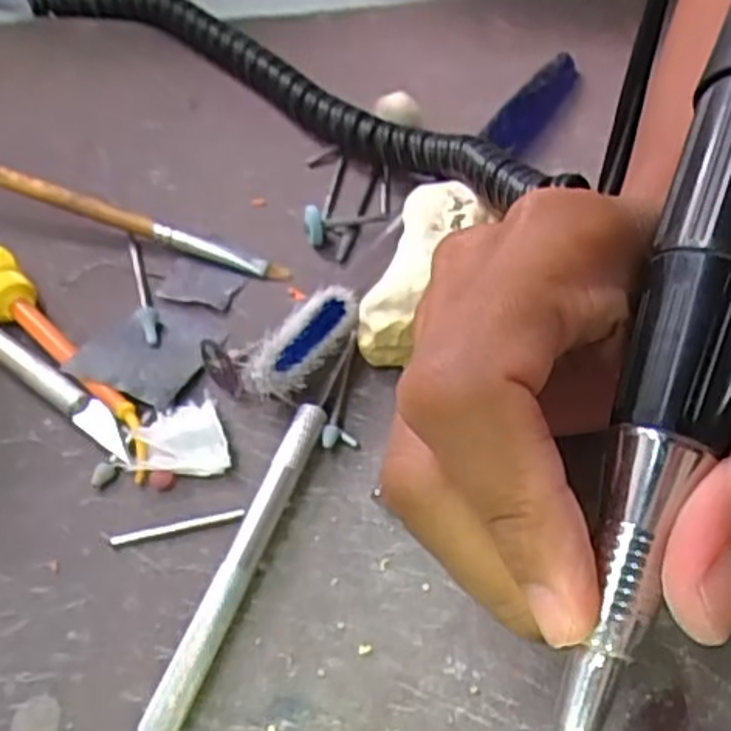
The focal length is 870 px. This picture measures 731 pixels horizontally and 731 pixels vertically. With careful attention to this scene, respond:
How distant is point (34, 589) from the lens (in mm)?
221

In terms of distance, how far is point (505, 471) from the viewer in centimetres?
13.1

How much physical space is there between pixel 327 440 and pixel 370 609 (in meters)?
0.05

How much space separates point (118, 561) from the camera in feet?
0.73

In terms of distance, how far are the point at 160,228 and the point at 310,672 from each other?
0.15 meters

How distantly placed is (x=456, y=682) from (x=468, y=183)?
140mm

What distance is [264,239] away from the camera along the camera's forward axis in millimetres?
290

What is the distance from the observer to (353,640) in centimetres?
20.5

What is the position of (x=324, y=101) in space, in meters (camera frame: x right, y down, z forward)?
(-0.013, -0.092, 0.309)

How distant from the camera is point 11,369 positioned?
0.26 meters

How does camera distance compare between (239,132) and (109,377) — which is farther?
(239,132)

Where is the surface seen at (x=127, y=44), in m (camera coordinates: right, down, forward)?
(-0.092, -0.127, 0.360)

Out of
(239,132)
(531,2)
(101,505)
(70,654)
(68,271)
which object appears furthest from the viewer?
(531,2)

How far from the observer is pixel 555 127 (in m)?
0.31

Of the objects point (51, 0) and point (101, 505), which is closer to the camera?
point (101, 505)

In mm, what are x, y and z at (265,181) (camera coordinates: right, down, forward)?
(-33, -63, 306)

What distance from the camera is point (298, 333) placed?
238mm

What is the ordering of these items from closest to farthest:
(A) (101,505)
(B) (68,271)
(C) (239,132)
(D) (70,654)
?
(D) (70,654) < (A) (101,505) < (B) (68,271) < (C) (239,132)

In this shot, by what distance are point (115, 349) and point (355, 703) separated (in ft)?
0.40

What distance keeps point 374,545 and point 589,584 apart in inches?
3.73

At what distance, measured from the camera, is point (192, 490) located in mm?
234

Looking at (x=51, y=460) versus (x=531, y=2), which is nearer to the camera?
(x=51, y=460)

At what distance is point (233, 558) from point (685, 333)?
0.398 ft
